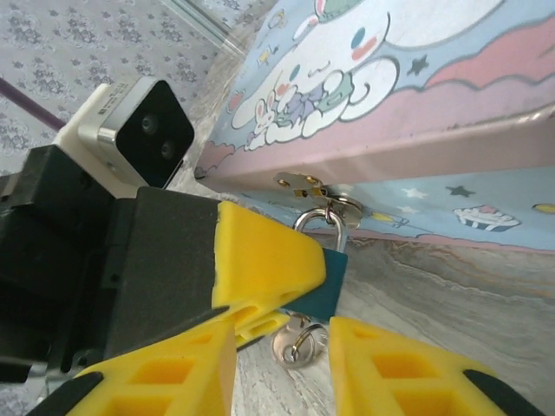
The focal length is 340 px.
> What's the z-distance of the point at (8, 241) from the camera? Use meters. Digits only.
0.09
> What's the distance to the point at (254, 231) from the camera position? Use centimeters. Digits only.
11
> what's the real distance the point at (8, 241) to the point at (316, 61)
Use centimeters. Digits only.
12
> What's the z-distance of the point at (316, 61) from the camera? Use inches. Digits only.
5
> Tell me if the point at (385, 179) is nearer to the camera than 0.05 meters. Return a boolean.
false
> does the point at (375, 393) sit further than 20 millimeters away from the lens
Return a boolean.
true
